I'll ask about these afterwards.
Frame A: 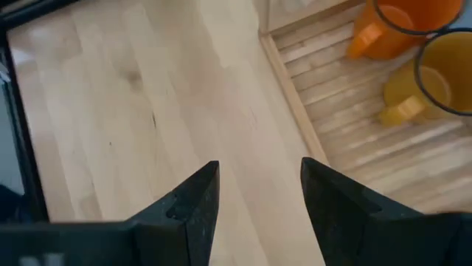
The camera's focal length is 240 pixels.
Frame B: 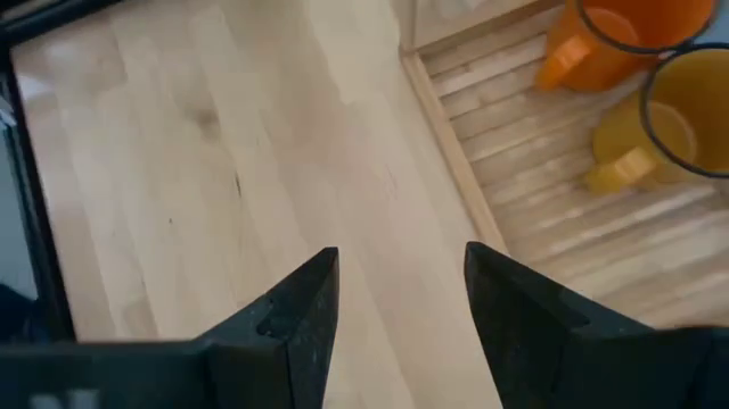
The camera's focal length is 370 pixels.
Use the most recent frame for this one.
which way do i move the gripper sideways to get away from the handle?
Left.
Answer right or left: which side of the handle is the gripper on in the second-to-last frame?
Left.
